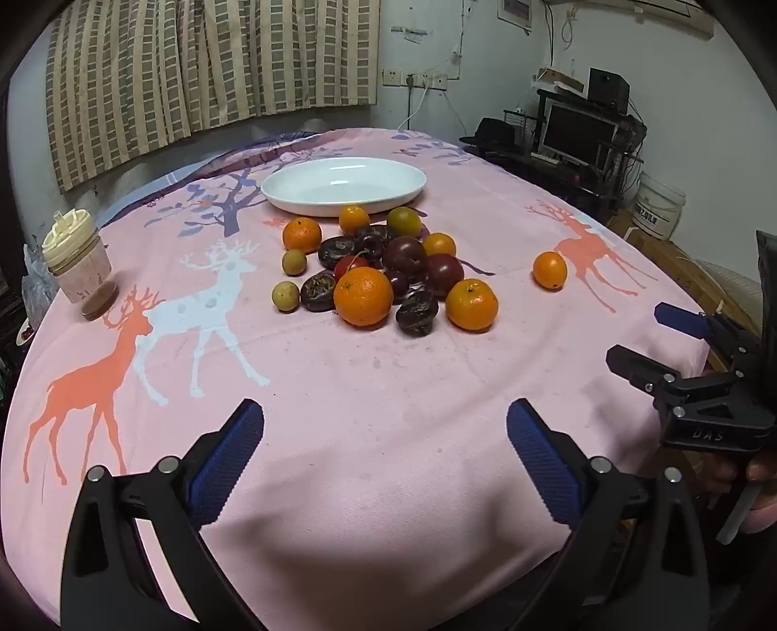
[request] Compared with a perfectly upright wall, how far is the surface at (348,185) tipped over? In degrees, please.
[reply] 87 degrees
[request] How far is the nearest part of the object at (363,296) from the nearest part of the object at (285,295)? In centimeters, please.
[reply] 3.8 cm
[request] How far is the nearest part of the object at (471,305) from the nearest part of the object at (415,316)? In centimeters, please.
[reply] 1.2 cm
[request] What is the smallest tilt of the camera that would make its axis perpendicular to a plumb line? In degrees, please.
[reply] 43 degrees
